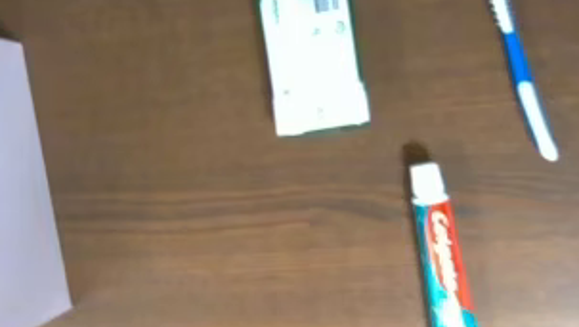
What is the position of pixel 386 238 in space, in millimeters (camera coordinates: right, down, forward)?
(63, 48, 399)

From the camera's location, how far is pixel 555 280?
381 millimetres

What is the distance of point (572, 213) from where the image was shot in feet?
1.236

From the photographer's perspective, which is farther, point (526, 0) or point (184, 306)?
point (184, 306)

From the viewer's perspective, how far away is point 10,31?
43.9cm

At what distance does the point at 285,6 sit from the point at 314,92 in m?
0.055

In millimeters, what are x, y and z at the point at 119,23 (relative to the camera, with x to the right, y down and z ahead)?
(-116, -96, 425)

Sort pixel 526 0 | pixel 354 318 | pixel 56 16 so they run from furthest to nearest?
pixel 56 16 → pixel 354 318 → pixel 526 0

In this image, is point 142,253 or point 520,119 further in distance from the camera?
point 142,253

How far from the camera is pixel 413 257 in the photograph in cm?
39.6

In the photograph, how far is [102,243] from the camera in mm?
435

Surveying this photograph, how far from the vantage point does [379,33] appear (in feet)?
1.286

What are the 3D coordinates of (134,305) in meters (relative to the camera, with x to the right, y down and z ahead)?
(-0.107, 0.097, 0.434)

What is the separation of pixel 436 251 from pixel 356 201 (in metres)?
0.060

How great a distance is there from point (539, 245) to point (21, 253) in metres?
0.323

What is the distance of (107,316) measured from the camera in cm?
43.8

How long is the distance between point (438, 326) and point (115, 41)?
28.3 cm

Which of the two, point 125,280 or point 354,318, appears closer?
point 354,318

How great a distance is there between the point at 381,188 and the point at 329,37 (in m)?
0.102

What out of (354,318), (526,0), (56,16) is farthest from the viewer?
(56,16)

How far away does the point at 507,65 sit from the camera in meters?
0.379

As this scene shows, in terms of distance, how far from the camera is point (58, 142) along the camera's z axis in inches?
17.21

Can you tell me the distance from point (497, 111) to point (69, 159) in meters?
0.290
